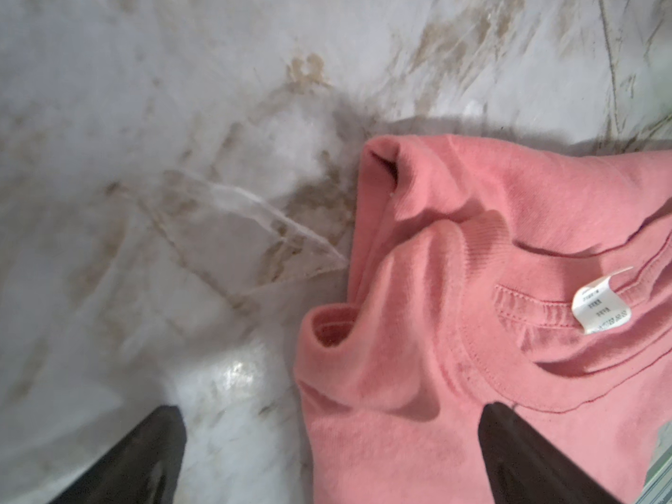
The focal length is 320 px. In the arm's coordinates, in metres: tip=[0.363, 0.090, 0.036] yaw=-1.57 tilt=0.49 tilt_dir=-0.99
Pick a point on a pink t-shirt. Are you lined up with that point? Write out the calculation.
Pink t-shirt: pixel (486, 323)
Going straight down, the gripper lands at: (309, 372)
Error right in the picture ≈ 0.067 m
Error up in the picture ≈ 0.013 m
Picture right, in the arm's axes = (cos(yaw), sin(yaw)) = (cos(-1.57), sin(-1.57)) = (0.001, -1.000)
Picture up, in the arm's axes = (-sin(yaw), cos(yaw)) = (1.000, 0.001)
Move = error right × picture right + error up × picture up = 0.067 × (0.001, -1.000) + 0.013 × (1.000, 0.001) = (0.013, -0.067) m
Target = tip + move = (0.363, 0.090) + (0.013, -0.067) = (0.376, 0.023) m
Distance to move = √(0.013² + (-0.067)²) = 0.068 m
Lined up (within 0.02 m)? 0.068 ≥ 0.02, so no
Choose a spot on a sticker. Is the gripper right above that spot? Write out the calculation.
Sticker: pixel (602, 311)
Going straight down, the gripper lands at: (309, 372)
Error right in the picture ≈ 0.146 m
Error up in the picture ≈ 0.004 m
Picture right, in the arm's axes = (cos(yaw), sin(yaw)) = (cos(-1.57), sin(-1.57)) = (0.001, -1.000)
Picture up, in the arm's axes = (-sin(yaw), cos(yaw)) = (1.000, 0.001)
Move = error right × picture right + error up × picture up = 0.146 × (0.001, -1.000) + 0.004 × (1.000, 0.001) = (0.004, -0.146) m
Target = tip + move = (0.363, 0.090) + (0.004, -0.146) = (0.367, -0.056) m
Distance to move = √(0.004² + (-0.146)²) = 0.146 m
Lined up (within 0.02 m)? 0.146 ≥ 0.02, so no
